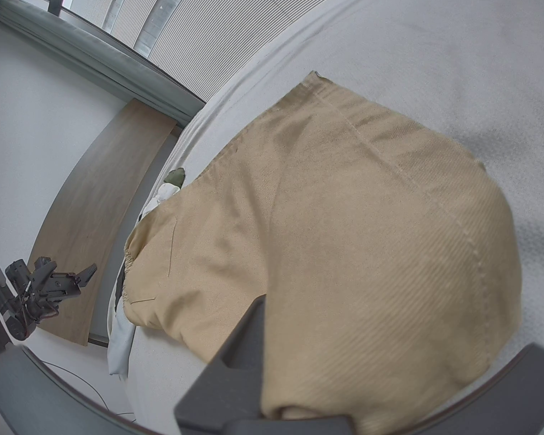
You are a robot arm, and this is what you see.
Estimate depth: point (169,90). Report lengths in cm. 96.8 centimetres, roughly.
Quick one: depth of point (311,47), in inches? I'd say 9.6 inches.
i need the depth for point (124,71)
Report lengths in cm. The depth is 76.6 centimetres.
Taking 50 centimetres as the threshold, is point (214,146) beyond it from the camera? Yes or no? no
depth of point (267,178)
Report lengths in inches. I'd estimate 7.2 inches.
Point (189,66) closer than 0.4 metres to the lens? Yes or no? no
